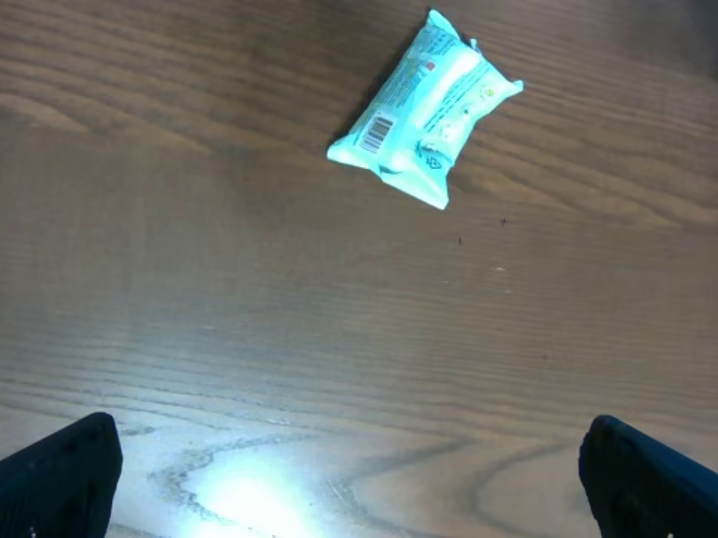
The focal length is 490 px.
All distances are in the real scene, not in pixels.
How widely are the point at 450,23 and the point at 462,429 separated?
0.978 ft

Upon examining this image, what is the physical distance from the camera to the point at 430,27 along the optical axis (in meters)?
0.331

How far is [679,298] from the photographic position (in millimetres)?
402

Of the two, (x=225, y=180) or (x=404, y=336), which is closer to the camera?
(x=225, y=180)

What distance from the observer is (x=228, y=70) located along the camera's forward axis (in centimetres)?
32.0

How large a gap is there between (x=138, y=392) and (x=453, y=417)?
0.714ft

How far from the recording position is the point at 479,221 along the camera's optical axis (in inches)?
14.22

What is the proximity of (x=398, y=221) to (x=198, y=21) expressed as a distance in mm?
189

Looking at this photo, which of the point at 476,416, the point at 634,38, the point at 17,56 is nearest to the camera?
the point at 17,56

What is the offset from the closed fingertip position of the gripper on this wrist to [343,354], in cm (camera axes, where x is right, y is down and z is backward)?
(-0.8, 2.6, -24.1)

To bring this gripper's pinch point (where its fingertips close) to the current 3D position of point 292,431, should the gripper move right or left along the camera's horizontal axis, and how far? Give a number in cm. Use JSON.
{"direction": "left", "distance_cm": 4.2}

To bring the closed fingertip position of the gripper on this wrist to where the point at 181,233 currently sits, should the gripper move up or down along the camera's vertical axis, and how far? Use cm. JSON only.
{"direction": "up", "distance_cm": 5.7}

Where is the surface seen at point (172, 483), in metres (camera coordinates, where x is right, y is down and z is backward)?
(-0.121, 0.139, -0.309)

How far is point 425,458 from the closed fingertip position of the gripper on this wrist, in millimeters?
278

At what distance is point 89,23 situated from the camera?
0.986 feet

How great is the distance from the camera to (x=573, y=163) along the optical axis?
38.0 centimetres

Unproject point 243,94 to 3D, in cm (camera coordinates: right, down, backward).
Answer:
(-7.8, -11.6, -32.2)

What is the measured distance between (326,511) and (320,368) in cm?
9.9

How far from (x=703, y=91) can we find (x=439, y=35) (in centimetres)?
25.1

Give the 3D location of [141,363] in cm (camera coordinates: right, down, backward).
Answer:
(-13.9, 6.1, -30.6)

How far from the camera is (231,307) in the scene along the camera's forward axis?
319 mm

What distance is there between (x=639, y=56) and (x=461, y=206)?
0.202 meters

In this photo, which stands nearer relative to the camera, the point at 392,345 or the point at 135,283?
the point at 135,283

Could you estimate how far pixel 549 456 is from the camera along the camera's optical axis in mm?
373

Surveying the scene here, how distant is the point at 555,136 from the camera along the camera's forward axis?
0.377 m

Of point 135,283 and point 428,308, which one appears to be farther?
point 428,308

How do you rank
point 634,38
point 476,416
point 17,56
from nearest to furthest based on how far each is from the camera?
1. point 17,56
2. point 476,416
3. point 634,38
